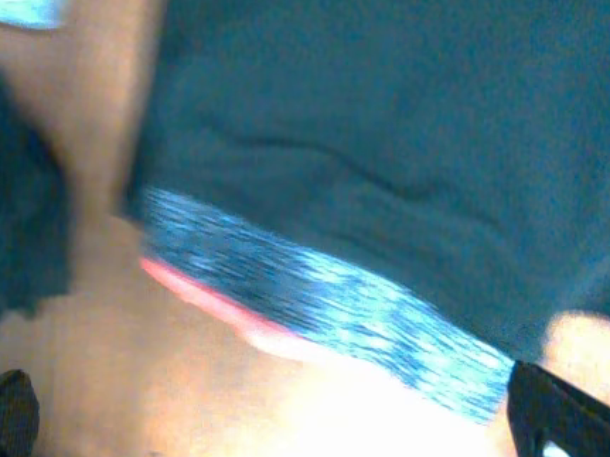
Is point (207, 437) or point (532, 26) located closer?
point (532, 26)

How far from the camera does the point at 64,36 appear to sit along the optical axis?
8.51 inches

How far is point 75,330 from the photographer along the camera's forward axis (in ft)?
0.943

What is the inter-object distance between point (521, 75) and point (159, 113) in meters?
0.141

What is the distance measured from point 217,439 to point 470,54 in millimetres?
267

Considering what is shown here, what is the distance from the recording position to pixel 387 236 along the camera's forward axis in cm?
18.8

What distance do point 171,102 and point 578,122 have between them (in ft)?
0.507

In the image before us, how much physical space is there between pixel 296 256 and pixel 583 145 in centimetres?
11.1

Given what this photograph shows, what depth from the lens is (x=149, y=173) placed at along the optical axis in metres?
0.197

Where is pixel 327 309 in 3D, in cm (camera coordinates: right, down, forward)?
(0.9, 3.3, 19.1)

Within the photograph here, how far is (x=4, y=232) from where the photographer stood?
0.761 ft

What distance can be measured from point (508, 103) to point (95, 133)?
19.4cm

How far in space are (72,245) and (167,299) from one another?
6.6cm

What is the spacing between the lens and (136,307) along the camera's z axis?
27.1cm

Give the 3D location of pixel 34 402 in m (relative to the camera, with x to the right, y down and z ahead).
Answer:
(-0.052, 0.034, 0.083)

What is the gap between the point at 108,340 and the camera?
285 mm

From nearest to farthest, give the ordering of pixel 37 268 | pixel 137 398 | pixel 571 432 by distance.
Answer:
pixel 571 432, pixel 37 268, pixel 137 398

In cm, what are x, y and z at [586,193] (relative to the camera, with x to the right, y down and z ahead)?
(10.1, -1.3, 17.8)

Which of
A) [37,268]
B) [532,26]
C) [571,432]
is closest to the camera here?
[571,432]

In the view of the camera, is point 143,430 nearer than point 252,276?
No

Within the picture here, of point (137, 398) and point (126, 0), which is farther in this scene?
point (137, 398)

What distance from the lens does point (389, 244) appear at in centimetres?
18.8

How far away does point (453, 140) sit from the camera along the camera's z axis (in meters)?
0.182
